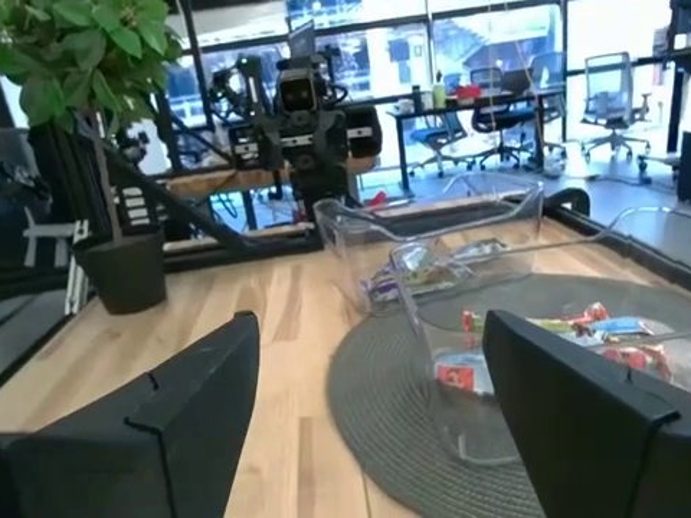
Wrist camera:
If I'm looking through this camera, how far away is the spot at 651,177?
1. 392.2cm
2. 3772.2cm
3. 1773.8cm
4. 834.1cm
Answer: 1. 392.2cm
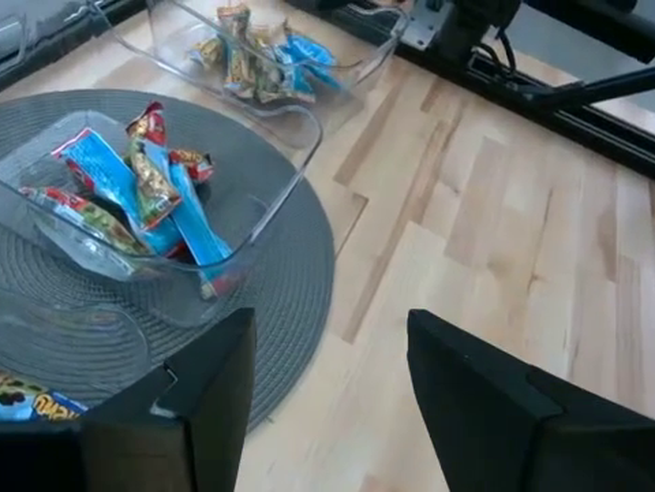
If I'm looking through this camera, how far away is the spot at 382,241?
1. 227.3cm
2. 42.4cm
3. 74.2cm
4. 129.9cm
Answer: 2. 42.4cm
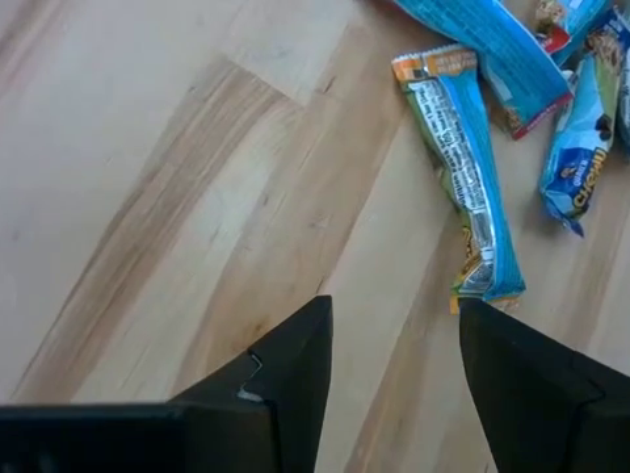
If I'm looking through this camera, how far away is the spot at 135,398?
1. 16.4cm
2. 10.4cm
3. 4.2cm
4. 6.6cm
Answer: 1. 16.4cm
